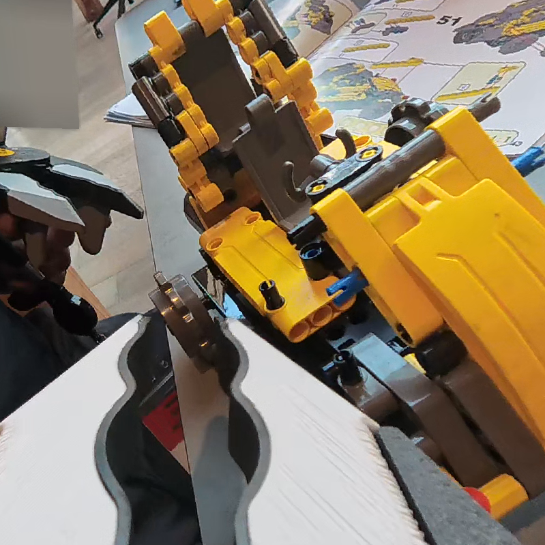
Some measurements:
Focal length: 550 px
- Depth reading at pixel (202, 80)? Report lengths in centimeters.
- approximately 18.0 cm
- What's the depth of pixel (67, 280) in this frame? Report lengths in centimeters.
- approximately 114.7 cm
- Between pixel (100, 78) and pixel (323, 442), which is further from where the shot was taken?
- pixel (100, 78)
